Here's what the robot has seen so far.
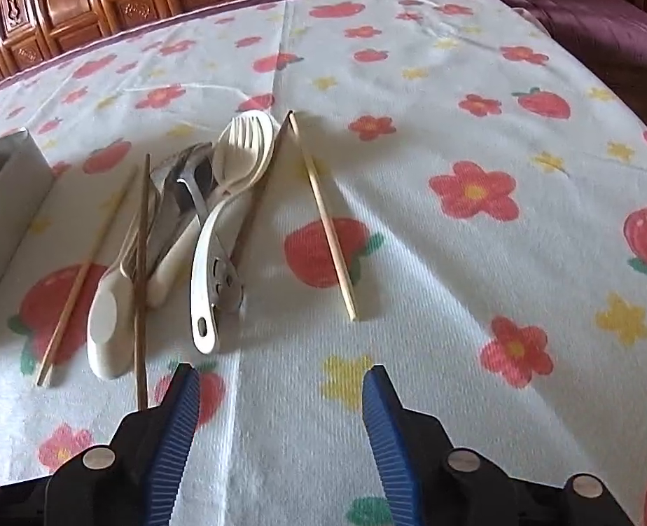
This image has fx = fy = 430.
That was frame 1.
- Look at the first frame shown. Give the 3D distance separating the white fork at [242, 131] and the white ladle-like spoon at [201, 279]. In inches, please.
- 5.2in
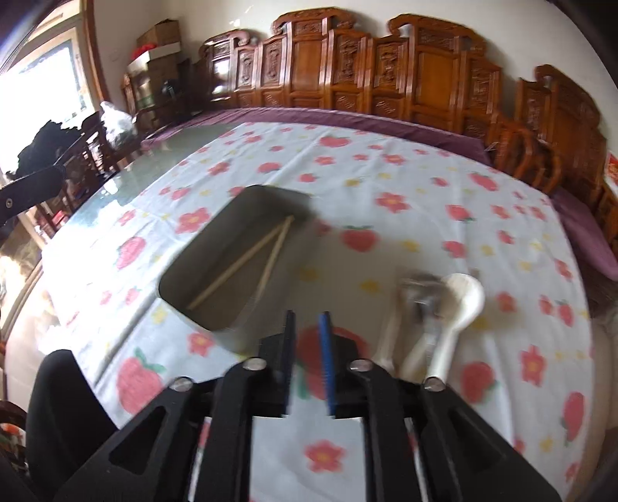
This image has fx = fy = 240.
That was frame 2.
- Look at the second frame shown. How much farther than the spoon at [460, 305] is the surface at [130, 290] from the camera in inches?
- 2.3in
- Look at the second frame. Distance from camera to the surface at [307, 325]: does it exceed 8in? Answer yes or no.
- Yes
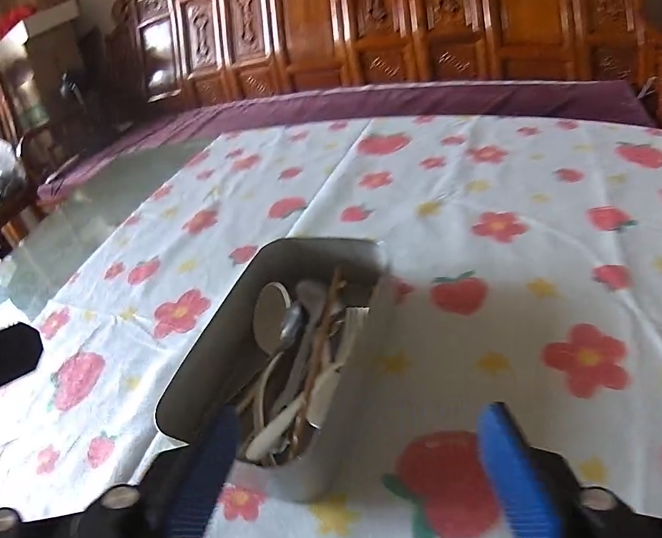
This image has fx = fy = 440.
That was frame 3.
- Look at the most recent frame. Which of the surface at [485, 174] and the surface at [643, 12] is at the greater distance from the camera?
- The surface at [643, 12]
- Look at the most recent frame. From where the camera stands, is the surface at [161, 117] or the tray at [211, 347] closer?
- The tray at [211, 347]
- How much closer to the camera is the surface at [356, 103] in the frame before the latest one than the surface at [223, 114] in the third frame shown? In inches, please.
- 15.0in
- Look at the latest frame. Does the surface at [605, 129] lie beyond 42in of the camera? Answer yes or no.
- No
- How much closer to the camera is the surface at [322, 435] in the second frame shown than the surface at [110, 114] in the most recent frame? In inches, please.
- 63.8in
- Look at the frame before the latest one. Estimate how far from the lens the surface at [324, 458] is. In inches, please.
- 6.2in
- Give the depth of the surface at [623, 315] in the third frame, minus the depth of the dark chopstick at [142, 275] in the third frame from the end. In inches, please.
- 3.1in
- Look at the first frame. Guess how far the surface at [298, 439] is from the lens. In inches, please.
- 6.6in
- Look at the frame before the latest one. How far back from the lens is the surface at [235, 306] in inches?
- 10.5in
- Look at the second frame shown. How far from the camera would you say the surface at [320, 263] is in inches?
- 11.8in
